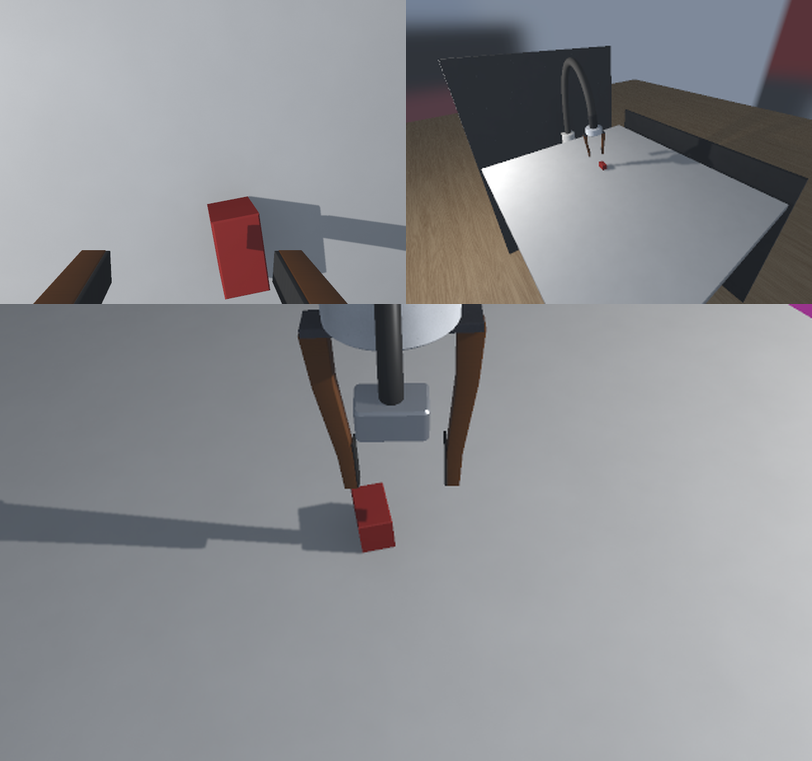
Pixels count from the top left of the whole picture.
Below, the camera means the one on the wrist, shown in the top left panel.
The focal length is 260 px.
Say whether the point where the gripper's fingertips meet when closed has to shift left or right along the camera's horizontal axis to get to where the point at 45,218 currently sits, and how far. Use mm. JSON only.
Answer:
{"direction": "left", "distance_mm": 94}

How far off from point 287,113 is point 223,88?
0.043m

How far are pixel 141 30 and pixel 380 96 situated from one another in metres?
0.150

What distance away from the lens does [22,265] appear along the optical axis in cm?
16.8

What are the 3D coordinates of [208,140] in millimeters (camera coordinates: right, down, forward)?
(4, -7, 162)

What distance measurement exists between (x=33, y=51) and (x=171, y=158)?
0.098m

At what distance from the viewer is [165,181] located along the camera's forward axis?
6.50 inches

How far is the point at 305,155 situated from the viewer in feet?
0.552

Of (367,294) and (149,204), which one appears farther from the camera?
(367,294)

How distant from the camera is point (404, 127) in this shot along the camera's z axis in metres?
0.170

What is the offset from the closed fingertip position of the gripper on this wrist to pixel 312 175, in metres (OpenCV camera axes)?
(0.075, -0.028, 0.073)

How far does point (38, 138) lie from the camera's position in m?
0.155

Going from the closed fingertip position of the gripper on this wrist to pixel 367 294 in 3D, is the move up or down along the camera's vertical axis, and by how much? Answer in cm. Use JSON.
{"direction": "down", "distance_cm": 6.0}

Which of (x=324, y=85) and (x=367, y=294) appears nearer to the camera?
(x=324, y=85)

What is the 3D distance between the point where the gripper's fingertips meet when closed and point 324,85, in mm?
130

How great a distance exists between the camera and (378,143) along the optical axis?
170mm

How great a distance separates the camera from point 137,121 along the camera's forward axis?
157 mm

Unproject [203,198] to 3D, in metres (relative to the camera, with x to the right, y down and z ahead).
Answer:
(0.000, 0.029, 0.169)

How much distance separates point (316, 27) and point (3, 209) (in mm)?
217

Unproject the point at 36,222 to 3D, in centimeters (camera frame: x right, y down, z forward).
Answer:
(-10.4, 4.4, 16.4)

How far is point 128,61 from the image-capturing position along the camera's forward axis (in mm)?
151

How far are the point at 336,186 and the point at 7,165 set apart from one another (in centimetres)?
20.5

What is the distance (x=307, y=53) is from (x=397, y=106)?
0.069 meters

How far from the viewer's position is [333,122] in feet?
0.544
